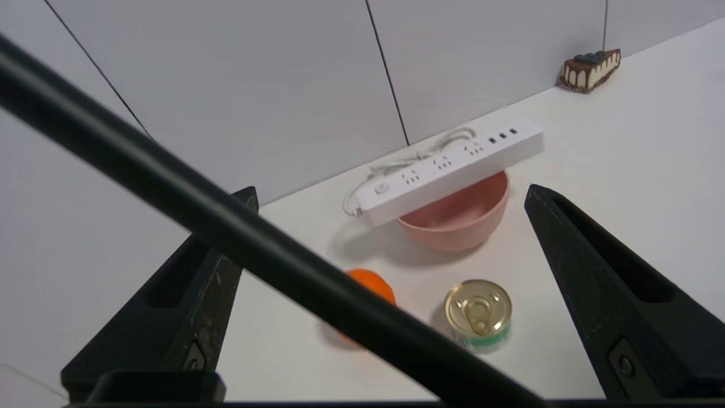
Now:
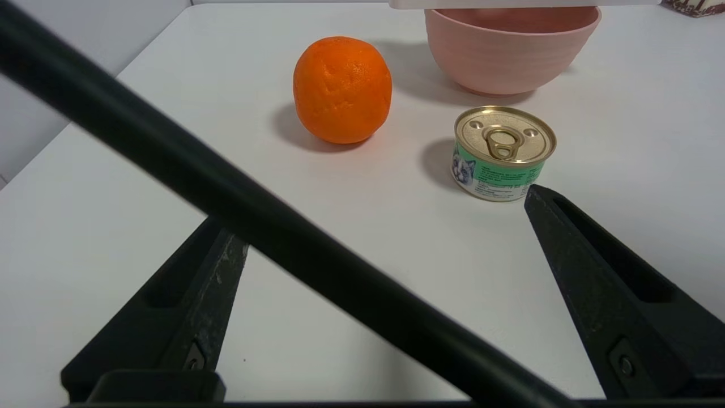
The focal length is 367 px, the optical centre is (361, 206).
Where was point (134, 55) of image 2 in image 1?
hidden
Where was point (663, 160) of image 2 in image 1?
hidden
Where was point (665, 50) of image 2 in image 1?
[574, 141]
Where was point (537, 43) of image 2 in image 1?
[474, 225]
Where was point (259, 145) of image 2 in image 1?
[319, 356]
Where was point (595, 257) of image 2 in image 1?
on the gripper
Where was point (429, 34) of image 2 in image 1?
[402, 228]
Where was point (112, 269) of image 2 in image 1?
out of view
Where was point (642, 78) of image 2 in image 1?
[563, 181]
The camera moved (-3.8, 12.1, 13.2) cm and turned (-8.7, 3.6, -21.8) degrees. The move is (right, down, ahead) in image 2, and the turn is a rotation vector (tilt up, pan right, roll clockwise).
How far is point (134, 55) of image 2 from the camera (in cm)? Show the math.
Match in image 1: hidden, so can't triangulate
Depth ≈ 42.3 cm
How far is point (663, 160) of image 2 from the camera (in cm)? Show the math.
Match in image 1: hidden, so can't triangulate
Depth ≈ 27.7 cm
